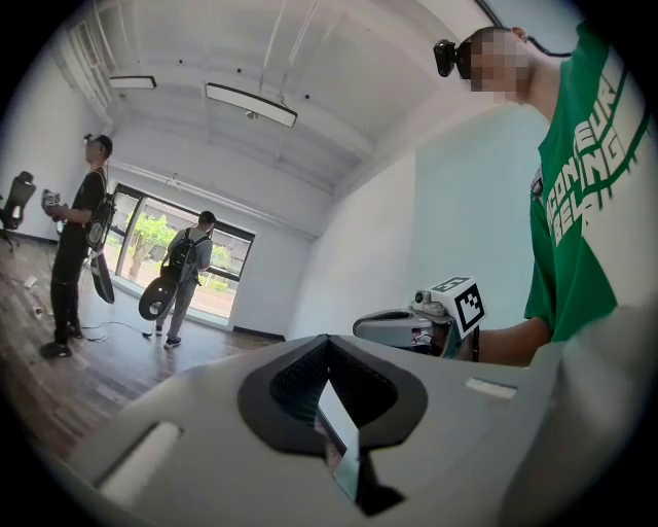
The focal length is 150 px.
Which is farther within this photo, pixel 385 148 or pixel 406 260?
pixel 385 148

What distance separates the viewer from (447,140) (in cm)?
92.1

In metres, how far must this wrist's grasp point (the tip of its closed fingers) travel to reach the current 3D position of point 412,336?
0.138

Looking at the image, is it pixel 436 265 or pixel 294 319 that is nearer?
pixel 436 265

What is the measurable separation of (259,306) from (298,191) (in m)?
2.331

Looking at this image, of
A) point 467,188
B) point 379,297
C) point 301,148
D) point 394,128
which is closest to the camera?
point 467,188

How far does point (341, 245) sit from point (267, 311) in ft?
6.112

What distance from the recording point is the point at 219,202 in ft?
7.815

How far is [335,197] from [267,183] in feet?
4.525

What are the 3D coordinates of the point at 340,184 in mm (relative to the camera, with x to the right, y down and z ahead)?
(220, -1576, 2991)

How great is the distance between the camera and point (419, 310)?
0.754 feet

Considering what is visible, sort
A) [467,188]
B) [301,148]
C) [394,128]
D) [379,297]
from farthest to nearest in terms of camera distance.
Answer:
[301,148]
[394,128]
[379,297]
[467,188]

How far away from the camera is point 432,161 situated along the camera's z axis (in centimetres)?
104.7

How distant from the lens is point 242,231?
2.727 meters

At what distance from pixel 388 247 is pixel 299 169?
2746 mm

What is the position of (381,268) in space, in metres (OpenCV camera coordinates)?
(0.424, 0.056, 1.231)

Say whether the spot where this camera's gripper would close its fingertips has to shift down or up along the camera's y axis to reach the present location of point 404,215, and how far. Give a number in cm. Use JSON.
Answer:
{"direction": "up", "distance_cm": 43.1}

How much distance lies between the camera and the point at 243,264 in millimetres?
2722

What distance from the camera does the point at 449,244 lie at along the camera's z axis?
0.782 meters

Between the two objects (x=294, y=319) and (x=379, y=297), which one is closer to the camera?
(x=379, y=297)

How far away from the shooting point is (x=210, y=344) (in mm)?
1701

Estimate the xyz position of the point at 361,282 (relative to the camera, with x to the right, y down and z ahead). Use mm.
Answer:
(286, 194, 1391)

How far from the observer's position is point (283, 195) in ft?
9.200

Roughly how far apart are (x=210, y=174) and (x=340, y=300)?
3.227m

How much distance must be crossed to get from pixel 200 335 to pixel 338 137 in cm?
368.9

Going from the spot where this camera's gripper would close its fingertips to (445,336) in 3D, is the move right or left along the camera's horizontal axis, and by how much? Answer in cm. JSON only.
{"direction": "right", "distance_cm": 15.1}

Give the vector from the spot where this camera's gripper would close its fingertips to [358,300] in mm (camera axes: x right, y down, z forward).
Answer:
(243, 292, 1236)
